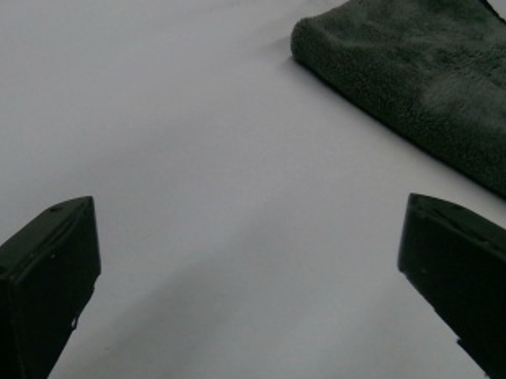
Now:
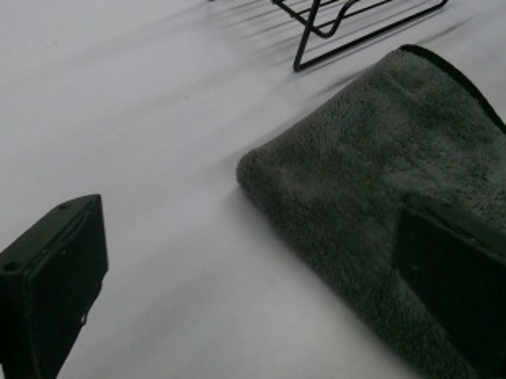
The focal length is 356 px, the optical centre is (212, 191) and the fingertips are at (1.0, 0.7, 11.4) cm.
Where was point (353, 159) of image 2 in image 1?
[380, 28]
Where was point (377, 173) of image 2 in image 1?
[400, 36]
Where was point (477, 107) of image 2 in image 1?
out of view
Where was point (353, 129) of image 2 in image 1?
[377, 12]
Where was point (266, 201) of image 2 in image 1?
[320, 51]
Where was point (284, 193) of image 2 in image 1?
[332, 42]
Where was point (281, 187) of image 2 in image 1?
[328, 42]
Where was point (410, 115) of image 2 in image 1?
[420, 4]
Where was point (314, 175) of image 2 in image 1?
[350, 37]
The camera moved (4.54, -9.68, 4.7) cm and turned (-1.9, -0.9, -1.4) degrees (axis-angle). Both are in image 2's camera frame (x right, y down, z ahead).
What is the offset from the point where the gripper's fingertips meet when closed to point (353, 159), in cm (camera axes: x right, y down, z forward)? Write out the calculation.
Match in image 1: (380, 28)
Lens distortion: small
Corrected for the turn = (380, 28) rotated by (1.9, 0.9, 1.4) degrees = (394, 17)
Disparity in y = 17 - 159 = -142 px
Pixels from centre = 17 - 191 = -174 px
Depth = (focal length · move down - pixels from centre · move ahead) / disparity = (356 · (-9.68) - (-174) · 4.7) / (-142) = (-3446.08 - (-817.8)) / (-142) = -2628.28 / (-142) = 18.5 cm
Right of the camera = (x - centre x) · depth / focal length = (353 - 212) · 18.5 / 356 = 7.3 cm
Down from the camera = (y - centre y) · depth / focal length = (159 - 191) · 18.5 / 356 = -1.7 cm
From the fingertips = (right, down, depth) - fingertips = (7.3, -1.7, 18.5) - (1.0, 0.7, 11.4) = (6.3, -2.4, 7.1) cm
Would closing now pinch that exact spot? no
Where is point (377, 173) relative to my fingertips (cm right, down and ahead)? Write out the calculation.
Match in image 1: (400, 36)
Lens distortion: small
Corrected for the turn = (400, 36) rotated by (1.9, 0.9, 1.4) degrees = (414, 25)
Disparity in y = 25 - 173 = -148 px
Pixels from centre = 25 - 191 = -166 px
Depth = (focal length · move down - pixels from centre · move ahead) / disparity = (356 · (-9.68) - (-166) · 4.7) / (-148) = (-3446.08 - (-780.2)) / (-148) = -2665.88 / (-148) = 18.0 cm
Right of the camera = (x - centre x) · depth / focal length = (377 - 212) · 18.0 / 356 = 8.3 cm
Down from the camera = (y - centre y) · depth / focal length = (173 - 191) · 18.0 / 356 = -0.9 cm
From the fingertips = (right, down, depth) - fingertips = (8.3, -0.9, 18.0) - (1.0, 0.7, 11.4) = (7.3, -1.6, 6.6) cm
Would closing now pinch that exact spot? no
